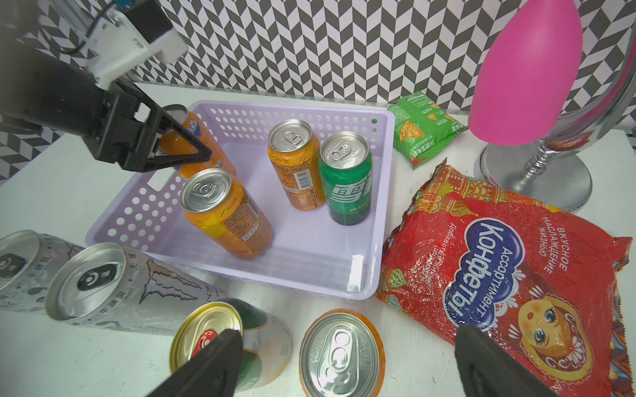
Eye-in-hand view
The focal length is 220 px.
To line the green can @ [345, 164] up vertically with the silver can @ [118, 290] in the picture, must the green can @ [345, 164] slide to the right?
No
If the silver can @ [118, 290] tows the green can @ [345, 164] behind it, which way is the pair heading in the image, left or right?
Left
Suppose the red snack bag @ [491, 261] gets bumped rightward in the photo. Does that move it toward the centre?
No
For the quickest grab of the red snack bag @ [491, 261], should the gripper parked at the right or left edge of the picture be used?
Right
